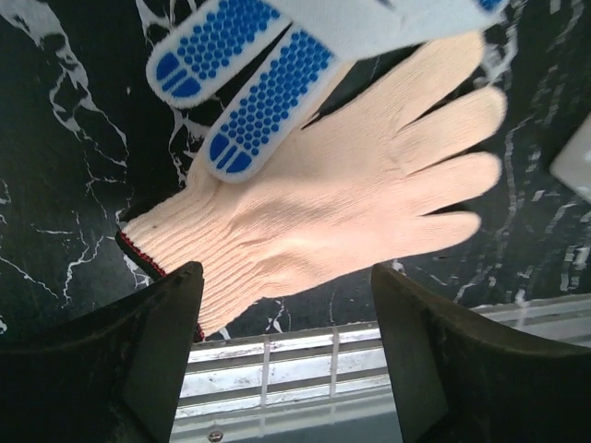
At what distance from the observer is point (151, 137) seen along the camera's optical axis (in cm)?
16.9

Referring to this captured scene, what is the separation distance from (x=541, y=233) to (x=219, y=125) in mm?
236

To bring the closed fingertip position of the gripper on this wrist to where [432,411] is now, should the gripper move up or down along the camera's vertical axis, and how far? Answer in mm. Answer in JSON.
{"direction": "down", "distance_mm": 26}

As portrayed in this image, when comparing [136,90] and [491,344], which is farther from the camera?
[136,90]

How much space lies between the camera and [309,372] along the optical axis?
259mm

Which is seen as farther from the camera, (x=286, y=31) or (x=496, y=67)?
(x=496, y=67)

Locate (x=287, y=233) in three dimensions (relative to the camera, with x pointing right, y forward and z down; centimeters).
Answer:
(0.0, 19.6, 0.4)

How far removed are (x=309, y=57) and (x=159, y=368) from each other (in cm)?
13.8

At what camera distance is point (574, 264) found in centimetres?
27.8

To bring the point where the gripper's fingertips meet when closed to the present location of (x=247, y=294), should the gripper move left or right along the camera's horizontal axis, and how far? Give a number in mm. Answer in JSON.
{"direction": "left", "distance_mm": 21}

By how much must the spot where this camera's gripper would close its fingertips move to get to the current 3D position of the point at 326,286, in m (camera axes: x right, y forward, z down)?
(0.025, 0.080, 0.020)

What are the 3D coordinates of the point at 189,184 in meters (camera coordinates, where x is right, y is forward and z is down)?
(-0.048, 0.176, -0.020)

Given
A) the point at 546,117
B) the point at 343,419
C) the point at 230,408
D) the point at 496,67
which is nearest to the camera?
the point at 496,67

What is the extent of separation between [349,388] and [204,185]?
0.642ft

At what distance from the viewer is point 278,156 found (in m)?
0.18

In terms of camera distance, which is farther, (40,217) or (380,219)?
(380,219)

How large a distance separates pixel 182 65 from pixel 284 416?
245 mm

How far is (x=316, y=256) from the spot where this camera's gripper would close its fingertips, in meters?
0.06

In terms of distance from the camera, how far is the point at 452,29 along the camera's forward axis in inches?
6.31

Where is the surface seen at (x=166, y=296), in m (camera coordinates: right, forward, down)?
(-0.036, 0.108, 0.021)

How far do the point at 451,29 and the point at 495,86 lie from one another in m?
0.06

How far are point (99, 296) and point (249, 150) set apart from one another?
11.6 cm

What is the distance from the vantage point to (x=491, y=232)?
0.24m

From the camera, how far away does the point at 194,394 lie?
242 mm

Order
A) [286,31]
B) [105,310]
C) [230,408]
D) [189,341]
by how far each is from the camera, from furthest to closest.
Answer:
[230,408], [286,31], [189,341], [105,310]

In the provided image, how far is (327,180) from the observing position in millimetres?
192

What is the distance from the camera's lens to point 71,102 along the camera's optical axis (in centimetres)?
15.6
